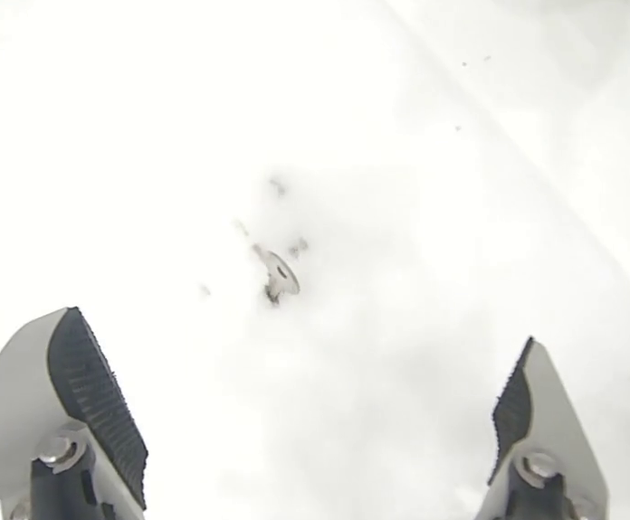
The photo places the small silver key @ (275,269) at a depth of 0.189 metres.
The camera's distance to pixel (431,317) comes out to 0.172 metres.
Measured point to point, pixel (95,300) and the small silver key @ (275,269) are 0.097 metres apart.
The extra depth of pixel (95,300) over pixel (465,359) is 0.045 metres.
Measured from the camera, the farther of pixel (456,391) and pixel (154,40) is pixel (154,40).
The Euclidean distance from pixel (465,359) to pixel (456,391) measures 0.014 metres.
Pixel (605,120) lies at a distance from pixel (154,40) of about 0.188 metres.
